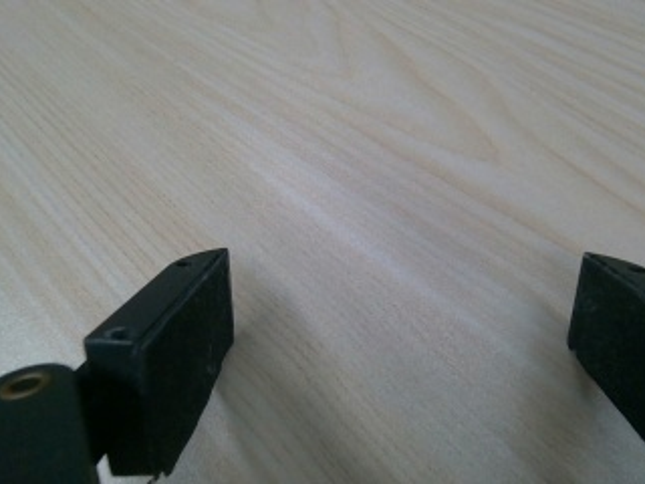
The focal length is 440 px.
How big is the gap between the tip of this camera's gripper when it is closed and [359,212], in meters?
0.018

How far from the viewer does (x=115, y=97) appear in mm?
147

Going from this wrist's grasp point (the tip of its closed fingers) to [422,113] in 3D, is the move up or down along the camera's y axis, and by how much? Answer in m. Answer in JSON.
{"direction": "up", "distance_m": 0.047}

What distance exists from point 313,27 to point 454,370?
128 millimetres

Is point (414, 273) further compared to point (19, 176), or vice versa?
point (19, 176)

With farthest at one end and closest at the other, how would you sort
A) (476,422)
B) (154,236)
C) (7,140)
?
(7,140) > (154,236) > (476,422)

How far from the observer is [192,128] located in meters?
0.138

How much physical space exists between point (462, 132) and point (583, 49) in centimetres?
6.1

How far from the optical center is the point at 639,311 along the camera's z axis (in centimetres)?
6.7

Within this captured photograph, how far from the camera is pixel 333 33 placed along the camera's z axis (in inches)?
6.18

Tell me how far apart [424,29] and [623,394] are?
13.4 cm

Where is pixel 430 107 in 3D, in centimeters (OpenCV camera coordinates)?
(3.4, -4.3, 13.6)

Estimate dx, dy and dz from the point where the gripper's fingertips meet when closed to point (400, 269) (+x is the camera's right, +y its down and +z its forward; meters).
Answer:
(0.002, 0.000, -0.001)

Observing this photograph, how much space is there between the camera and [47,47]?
0.530ft

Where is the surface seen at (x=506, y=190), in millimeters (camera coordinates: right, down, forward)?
(52, -14, 119)

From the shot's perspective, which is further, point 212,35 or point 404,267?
point 212,35

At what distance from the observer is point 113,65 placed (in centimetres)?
15.5

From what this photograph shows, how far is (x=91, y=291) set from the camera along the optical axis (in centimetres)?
11.3

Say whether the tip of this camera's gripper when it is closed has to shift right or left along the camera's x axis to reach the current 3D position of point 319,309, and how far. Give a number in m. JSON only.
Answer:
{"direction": "left", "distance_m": 0.019}

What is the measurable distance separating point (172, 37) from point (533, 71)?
0.127 meters

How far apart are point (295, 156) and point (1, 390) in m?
0.092

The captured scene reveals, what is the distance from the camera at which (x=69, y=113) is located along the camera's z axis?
14.4cm

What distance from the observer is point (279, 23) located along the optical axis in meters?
0.162

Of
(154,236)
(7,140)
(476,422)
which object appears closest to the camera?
(476,422)

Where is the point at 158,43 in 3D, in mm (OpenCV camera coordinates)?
(-58, -70, 159)

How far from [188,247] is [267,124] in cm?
4.6
